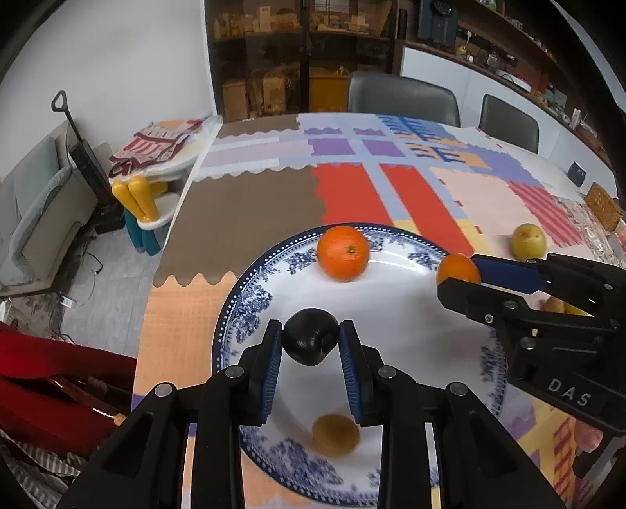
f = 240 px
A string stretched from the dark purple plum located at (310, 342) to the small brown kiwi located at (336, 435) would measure 5 cm.
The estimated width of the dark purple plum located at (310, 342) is 3 cm.
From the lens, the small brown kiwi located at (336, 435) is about 10 cm away.
